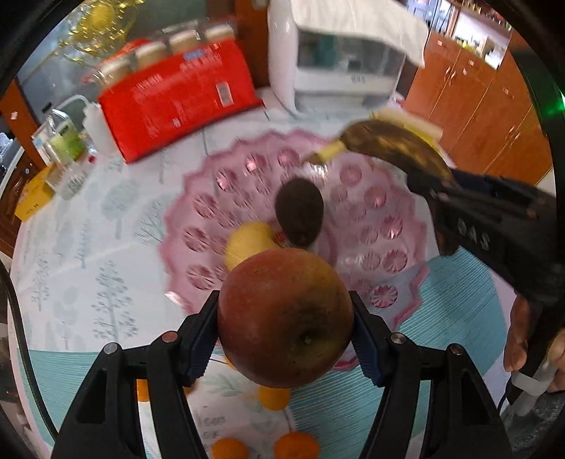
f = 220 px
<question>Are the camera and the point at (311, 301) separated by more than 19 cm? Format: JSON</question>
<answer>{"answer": false}</answer>
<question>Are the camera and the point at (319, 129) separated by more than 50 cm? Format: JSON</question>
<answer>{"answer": false}</answer>
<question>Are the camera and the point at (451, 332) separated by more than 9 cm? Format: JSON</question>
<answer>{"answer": true}</answer>
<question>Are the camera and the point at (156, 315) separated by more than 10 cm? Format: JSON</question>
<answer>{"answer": true}</answer>
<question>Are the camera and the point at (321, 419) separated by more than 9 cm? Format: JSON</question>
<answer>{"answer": true}</answer>
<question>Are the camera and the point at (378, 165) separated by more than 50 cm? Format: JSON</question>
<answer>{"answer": false}</answer>
